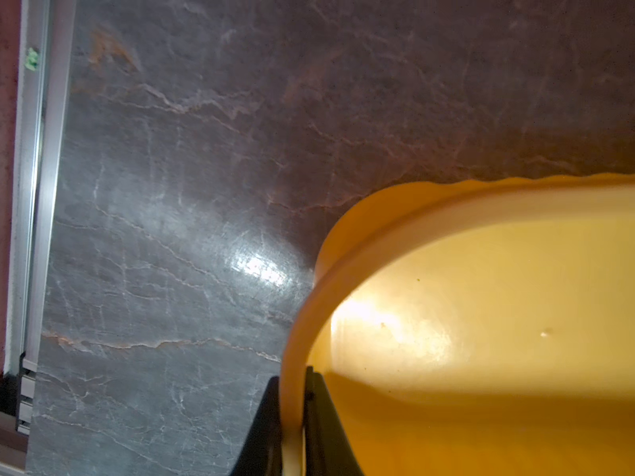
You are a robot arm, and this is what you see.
Operator: Going by depth from the camera, is the spot at x=485, y=406 the nearer one relative to the spot at x=427, y=50? Yes or no?
Robot: No.
Operator: How far is the spot at x=328, y=21 from the spot at x=469, y=146? (Unit: m)
Robot: 0.071
Operator: camera to the spot at x=276, y=252 distance pls
(Unit: m)
Robot: 0.128
